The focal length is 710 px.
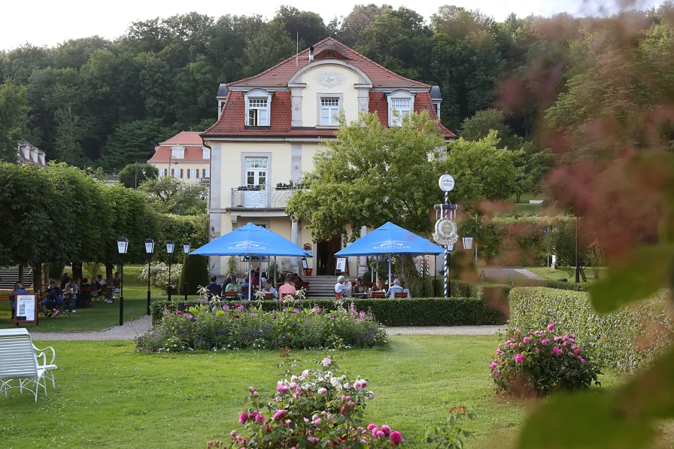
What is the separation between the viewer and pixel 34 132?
252ft

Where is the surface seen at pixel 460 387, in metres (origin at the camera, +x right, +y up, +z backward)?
(1.71, -2.25, -9.86)

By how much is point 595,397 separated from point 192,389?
9.97 m

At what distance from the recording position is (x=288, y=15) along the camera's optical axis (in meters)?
6.66

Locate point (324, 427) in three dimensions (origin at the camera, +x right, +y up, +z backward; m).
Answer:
(-0.09, -1.47, -5.17)

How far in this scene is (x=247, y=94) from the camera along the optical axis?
33469mm

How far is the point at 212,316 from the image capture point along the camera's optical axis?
49.7ft

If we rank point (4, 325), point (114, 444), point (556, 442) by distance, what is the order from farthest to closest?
point (4, 325) > point (114, 444) > point (556, 442)

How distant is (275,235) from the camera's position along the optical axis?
67.7 feet

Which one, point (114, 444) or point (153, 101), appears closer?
point (114, 444)

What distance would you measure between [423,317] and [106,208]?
16.0 m

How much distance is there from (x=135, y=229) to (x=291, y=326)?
73.1 ft

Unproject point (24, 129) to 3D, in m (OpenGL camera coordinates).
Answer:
(-32.16, 9.75, -73.44)

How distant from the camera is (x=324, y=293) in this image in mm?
29906

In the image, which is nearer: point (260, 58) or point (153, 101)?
point (260, 58)

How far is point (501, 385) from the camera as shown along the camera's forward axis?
30.0 feet

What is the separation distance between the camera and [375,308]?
19641mm

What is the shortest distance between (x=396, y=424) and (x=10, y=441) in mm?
3961

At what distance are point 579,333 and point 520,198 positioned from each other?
12.0 m

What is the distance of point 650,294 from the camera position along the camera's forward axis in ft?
1.27

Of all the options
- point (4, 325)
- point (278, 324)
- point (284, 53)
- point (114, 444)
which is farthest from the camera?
point (284, 53)

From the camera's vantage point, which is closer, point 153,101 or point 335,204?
point 335,204

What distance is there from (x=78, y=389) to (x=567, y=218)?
1024 cm
